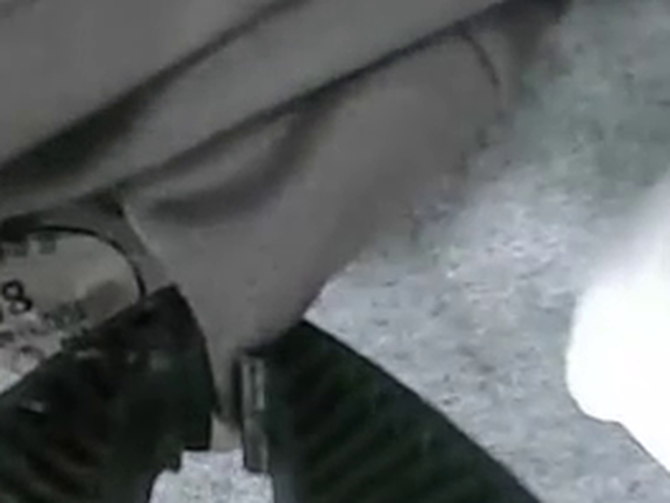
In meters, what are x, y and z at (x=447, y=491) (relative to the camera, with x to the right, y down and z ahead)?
(0.010, 0.021, 0.103)

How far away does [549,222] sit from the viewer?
148mm

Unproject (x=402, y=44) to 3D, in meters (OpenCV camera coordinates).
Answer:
(0.007, -0.022, 0.119)

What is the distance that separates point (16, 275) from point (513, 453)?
78mm

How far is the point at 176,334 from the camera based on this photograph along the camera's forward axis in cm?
12.6

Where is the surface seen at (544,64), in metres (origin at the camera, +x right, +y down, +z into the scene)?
(0.024, -0.022, 0.134)

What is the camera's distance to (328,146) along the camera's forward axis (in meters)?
0.126

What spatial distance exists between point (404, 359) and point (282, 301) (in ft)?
0.136

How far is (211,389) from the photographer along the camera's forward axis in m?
0.130

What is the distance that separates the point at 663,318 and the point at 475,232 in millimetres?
29

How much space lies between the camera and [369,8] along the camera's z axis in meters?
0.116

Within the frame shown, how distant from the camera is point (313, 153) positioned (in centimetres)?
12.7

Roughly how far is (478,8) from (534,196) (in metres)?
0.035

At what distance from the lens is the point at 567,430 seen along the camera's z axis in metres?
0.171

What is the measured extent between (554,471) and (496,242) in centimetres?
4.4

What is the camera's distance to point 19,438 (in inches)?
4.15

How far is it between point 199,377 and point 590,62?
5.7cm

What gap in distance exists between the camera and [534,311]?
0.158 m
